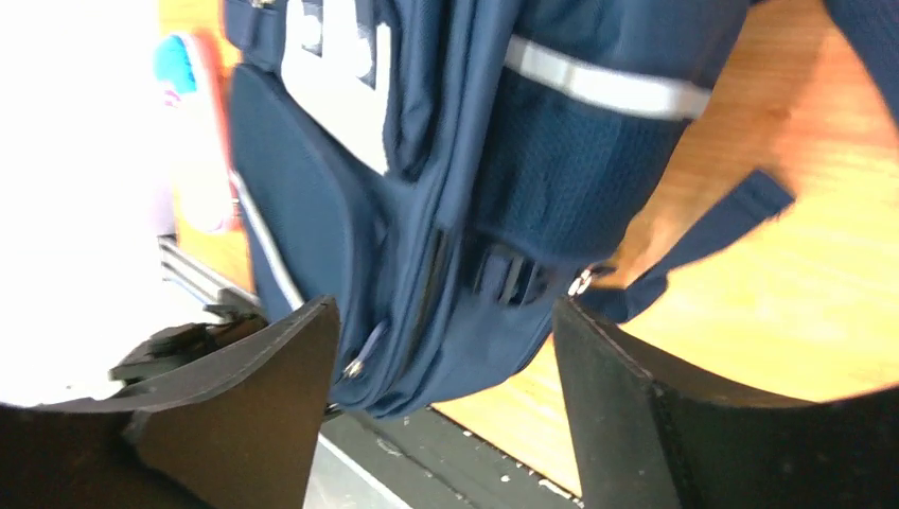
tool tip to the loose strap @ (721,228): 16.7 centimetres.
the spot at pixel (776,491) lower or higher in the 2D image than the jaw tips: Lower.
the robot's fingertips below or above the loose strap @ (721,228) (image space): Below.
